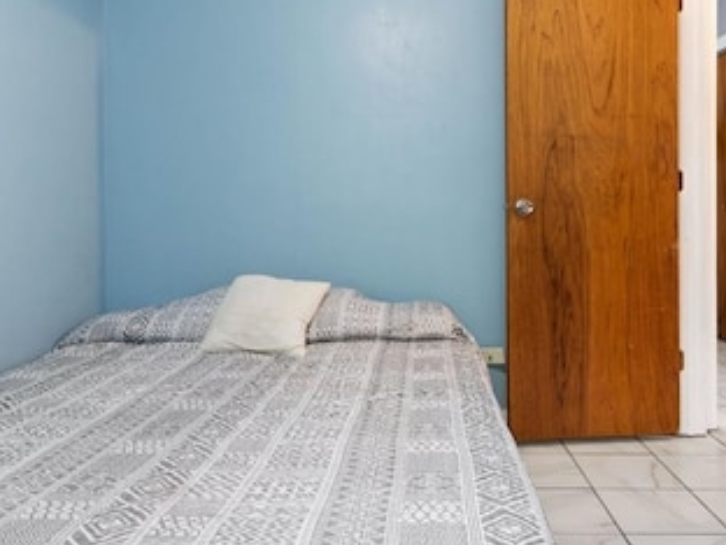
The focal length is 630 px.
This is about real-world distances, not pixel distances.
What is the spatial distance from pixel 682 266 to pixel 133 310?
222cm

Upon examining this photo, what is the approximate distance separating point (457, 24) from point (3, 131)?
5.77 ft

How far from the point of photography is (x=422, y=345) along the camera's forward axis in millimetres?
2233

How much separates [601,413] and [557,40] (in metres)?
1.49

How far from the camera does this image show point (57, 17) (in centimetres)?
233

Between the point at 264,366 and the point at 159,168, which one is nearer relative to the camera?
the point at 264,366

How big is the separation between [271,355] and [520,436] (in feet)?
3.44

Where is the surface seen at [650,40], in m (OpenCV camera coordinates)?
(1.15, -0.93, 2.34)

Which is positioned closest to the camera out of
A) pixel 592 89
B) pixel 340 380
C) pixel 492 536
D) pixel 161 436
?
pixel 492 536

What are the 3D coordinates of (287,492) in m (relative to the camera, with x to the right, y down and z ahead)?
(-0.12, 0.36, 1.11)

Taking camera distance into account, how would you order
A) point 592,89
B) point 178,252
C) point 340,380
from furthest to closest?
point 178,252, point 592,89, point 340,380

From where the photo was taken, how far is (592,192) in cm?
242

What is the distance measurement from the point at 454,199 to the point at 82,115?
157cm

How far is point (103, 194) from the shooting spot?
9.13ft

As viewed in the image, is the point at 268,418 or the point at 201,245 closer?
the point at 268,418

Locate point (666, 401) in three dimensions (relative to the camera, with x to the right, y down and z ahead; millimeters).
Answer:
(1226, 509, 2505)

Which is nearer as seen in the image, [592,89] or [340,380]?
[340,380]

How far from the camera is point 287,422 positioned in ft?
4.91

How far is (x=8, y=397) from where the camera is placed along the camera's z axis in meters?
1.76

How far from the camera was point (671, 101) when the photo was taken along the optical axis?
2377 millimetres

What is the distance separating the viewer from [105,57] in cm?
272

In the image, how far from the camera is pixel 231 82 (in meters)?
2.69

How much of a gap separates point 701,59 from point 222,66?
2.01 meters
